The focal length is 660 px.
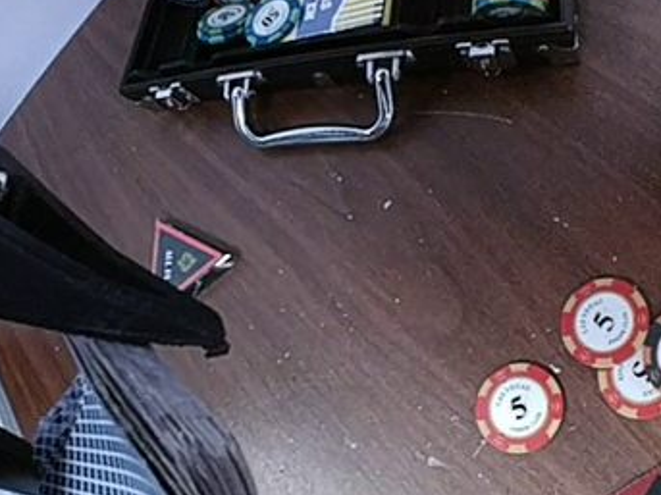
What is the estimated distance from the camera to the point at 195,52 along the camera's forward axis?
0.412 metres

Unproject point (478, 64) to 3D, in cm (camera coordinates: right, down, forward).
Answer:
(7.5, -9.0, 31.2)

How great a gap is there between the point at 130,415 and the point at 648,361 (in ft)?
0.727

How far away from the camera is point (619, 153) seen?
0.951 feet

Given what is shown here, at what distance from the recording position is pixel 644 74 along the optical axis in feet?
0.966

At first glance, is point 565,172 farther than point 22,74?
No

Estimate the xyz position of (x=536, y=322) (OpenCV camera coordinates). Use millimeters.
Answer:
(93, 34, 285)

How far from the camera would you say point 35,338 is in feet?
1.434

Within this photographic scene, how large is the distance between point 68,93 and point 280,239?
27.3cm

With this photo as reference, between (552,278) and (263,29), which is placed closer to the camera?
(552,278)

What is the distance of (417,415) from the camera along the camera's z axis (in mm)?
297

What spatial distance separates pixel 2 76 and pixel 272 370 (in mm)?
458

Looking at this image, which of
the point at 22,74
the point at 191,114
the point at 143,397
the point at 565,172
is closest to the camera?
the point at 143,397

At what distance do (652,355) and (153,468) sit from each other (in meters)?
0.222

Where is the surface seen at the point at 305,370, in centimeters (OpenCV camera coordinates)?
(-1.2, 6.3, 33.1)

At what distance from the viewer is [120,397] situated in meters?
0.117

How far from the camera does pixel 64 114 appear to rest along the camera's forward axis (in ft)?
1.654

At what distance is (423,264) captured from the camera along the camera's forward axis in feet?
1.050

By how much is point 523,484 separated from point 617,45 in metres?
0.218

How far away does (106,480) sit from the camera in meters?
0.123

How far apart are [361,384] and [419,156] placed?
0.395 ft

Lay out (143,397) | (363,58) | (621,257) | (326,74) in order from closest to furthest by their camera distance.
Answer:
(143,397) → (621,257) → (363,58) → (326,74)

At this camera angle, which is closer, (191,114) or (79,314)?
(79,314)
